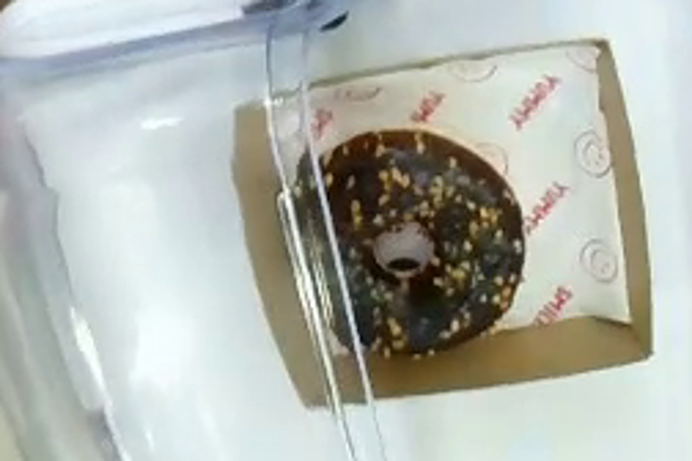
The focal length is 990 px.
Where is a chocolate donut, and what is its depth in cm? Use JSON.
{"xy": [429, 220], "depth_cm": 36.8}
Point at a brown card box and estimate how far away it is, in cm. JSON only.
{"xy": [580, 344], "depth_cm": 39.5}
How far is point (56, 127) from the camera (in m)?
0.385
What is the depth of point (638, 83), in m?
0.370
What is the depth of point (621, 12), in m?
0.359
